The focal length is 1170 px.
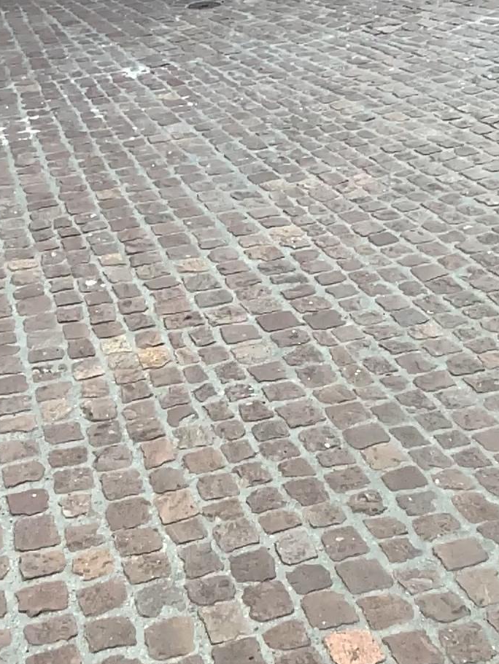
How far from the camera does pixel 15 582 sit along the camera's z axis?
2242mm

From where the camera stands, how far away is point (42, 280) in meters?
3.46

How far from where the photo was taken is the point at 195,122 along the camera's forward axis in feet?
15.4

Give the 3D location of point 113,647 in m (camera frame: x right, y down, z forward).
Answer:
(-0.24, 0.56, 2.07)

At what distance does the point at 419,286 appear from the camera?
3.31m

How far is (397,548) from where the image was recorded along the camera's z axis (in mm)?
2272

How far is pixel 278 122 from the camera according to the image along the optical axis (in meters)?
4.65

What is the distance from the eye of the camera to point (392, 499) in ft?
7.93

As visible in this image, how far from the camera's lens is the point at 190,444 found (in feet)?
8.63

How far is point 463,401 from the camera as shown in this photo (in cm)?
276

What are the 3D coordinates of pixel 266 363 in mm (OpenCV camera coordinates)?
(45, 78, 2948)
